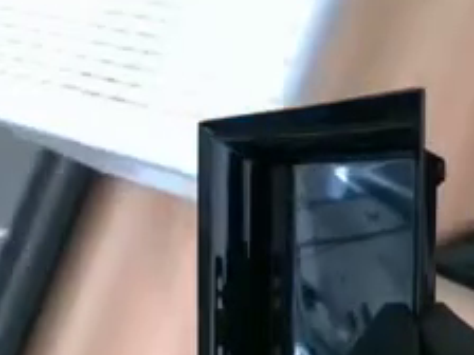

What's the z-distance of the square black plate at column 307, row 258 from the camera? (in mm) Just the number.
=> 133
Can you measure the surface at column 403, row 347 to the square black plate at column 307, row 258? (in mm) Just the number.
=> 50
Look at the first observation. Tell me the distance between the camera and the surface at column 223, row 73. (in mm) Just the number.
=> 287
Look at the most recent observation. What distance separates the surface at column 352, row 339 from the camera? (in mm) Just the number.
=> 124
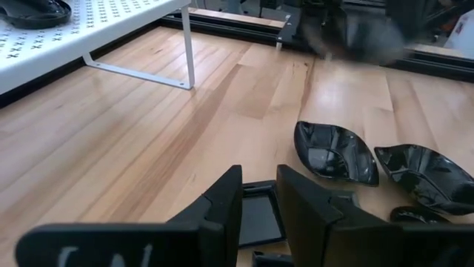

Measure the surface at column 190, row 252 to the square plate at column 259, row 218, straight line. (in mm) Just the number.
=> 192
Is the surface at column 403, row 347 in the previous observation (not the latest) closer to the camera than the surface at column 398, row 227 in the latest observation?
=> No.
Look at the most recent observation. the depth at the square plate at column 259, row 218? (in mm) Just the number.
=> 217
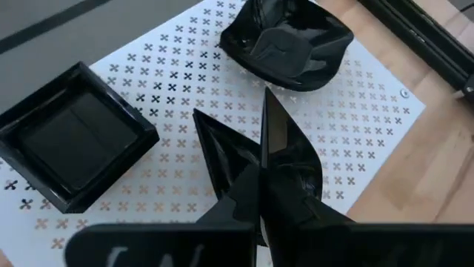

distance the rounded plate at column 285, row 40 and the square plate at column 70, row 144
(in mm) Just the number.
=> 165
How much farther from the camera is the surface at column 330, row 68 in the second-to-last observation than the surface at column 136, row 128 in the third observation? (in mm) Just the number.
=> 325
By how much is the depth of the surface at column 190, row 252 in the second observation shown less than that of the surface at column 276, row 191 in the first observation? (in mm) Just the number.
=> 103
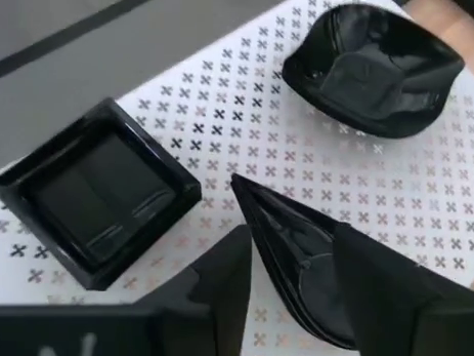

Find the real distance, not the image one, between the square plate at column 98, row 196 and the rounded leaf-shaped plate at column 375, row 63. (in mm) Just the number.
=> 169
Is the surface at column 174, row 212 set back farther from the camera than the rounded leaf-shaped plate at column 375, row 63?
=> No.
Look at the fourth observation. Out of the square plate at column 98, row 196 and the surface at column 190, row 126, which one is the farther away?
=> surface at column 190, row 126
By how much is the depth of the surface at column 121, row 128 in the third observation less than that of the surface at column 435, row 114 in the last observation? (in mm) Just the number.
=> 30
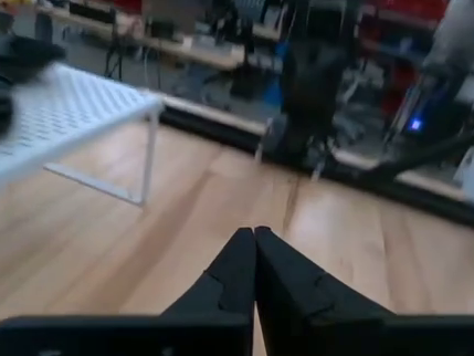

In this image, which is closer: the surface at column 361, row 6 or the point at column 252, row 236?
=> point at column 252, row 236
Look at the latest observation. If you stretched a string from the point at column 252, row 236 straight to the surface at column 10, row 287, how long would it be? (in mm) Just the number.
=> 289
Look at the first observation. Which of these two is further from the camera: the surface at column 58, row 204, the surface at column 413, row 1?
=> surface at column 58, row 204
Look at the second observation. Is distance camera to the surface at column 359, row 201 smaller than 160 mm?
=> No.
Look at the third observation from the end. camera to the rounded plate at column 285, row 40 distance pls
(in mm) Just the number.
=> 190
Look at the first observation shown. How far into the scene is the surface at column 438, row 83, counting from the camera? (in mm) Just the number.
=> 387
